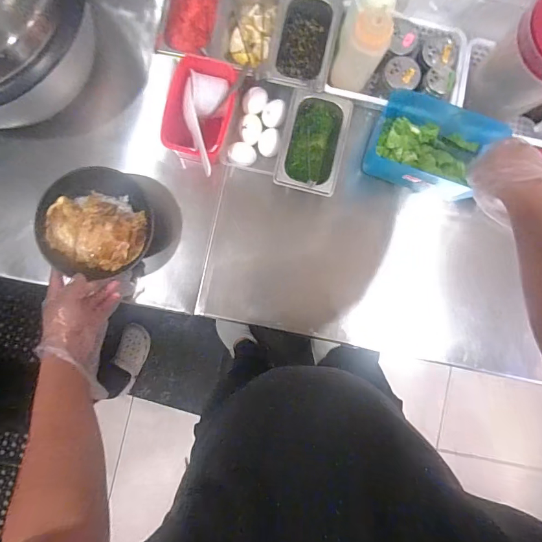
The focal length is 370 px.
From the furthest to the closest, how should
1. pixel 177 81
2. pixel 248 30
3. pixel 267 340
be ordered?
1. pixel 267 340
2. pixel 248 30
3. pixel 177 81

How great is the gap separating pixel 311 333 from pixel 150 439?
1.09 meters

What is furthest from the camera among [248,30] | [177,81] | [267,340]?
[267,340]

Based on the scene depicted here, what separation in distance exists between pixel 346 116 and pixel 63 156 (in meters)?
0.56

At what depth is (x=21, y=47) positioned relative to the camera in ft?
1.73

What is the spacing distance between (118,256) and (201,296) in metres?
0.16

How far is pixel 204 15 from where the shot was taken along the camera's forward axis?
0.67m

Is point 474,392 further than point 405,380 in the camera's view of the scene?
No

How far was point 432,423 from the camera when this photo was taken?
1.57m

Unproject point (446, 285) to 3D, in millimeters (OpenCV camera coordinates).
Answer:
(747, 63, 1578)

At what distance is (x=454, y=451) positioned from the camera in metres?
1.51

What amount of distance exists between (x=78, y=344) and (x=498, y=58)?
0.81 metres

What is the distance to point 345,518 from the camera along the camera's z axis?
451mm

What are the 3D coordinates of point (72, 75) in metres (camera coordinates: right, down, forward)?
(-0.370, -0.365, 0.687)

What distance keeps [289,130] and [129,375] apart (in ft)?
3.81

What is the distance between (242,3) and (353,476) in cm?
82.5

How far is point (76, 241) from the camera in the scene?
0.60 meters

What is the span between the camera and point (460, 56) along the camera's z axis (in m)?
0.65

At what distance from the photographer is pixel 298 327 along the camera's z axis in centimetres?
68.7

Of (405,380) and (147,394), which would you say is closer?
(147,394)

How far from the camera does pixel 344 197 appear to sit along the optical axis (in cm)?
76.4

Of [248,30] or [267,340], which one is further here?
[267,340]

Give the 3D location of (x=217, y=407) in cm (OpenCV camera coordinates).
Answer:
(-21.2, 53.9, 148.9)
